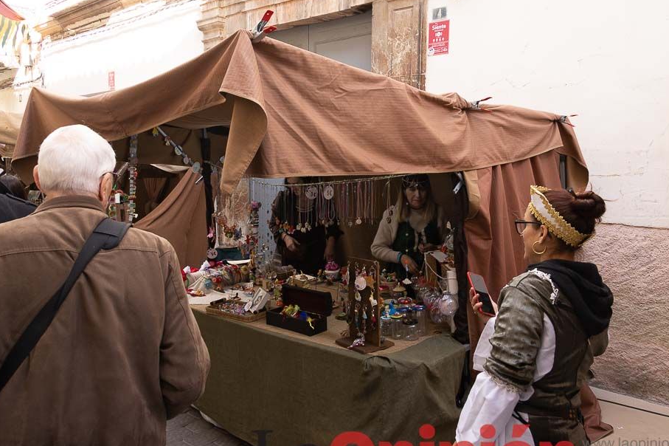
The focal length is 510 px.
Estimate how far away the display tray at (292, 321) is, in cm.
310.0
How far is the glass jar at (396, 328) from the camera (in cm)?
306.6
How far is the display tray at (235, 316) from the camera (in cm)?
333.8
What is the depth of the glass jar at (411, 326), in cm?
308.2
